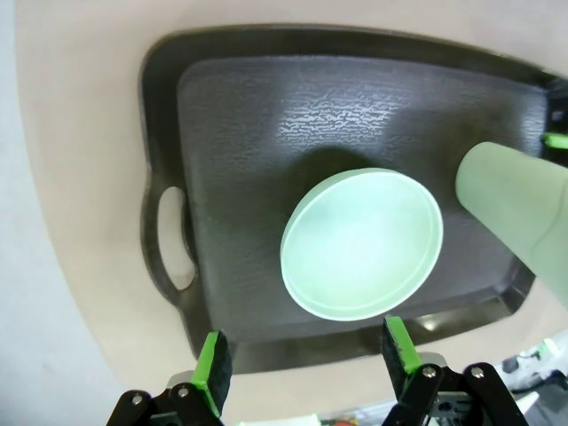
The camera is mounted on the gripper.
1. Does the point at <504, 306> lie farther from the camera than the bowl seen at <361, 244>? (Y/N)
Y.
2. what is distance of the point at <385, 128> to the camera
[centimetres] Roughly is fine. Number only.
23
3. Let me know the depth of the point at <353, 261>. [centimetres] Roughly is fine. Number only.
25
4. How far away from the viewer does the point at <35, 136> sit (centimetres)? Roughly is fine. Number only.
17
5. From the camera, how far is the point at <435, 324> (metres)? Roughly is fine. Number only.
0.35
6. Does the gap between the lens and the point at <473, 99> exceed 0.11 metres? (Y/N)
Y.
